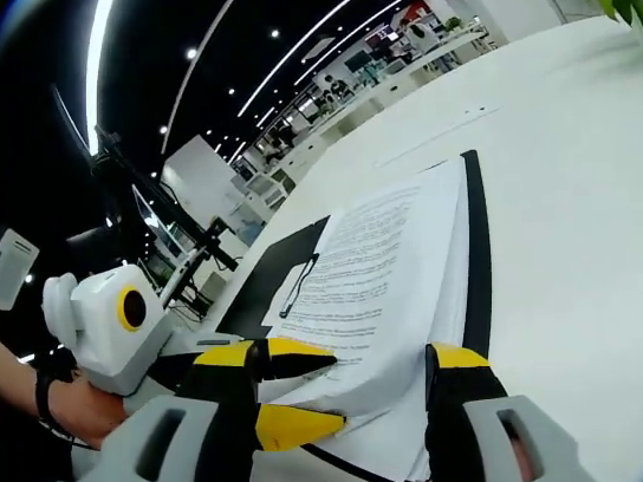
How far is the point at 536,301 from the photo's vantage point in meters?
0.097

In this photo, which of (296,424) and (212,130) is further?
(212,130)

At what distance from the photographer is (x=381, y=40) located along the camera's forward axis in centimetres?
353.7

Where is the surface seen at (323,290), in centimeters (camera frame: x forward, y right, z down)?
(25.4, 0.2, 5.0)

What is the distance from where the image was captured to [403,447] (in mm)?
86

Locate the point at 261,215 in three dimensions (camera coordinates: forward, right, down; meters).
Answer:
(3.735, -0.912, -0.386)

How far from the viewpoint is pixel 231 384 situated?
0.067m

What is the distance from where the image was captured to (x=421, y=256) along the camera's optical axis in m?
0.182

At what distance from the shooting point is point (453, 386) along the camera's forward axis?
2.64 inches

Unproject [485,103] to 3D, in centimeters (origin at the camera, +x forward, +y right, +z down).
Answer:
(30.0, 26.6, -22.9)

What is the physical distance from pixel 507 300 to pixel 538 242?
0.152 feet

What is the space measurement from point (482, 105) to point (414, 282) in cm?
34.8

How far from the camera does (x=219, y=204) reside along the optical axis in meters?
4.351

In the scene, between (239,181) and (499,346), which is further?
(239,181)

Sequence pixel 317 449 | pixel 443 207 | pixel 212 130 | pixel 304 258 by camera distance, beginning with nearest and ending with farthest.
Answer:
pixel 317 449 → pixel 443 207 → pixel 304 258 → pixel 212 130

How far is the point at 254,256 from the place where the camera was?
0.631 meters

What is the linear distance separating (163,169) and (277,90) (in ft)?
10.156

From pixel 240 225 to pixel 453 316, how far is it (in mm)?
4490

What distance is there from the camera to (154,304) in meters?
0.141

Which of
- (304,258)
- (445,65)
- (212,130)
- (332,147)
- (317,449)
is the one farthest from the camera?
(212,130)

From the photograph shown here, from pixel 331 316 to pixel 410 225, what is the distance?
111 millimetres

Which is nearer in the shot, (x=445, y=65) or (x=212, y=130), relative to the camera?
(x=445, y=65)

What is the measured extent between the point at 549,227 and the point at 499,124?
0.653ft
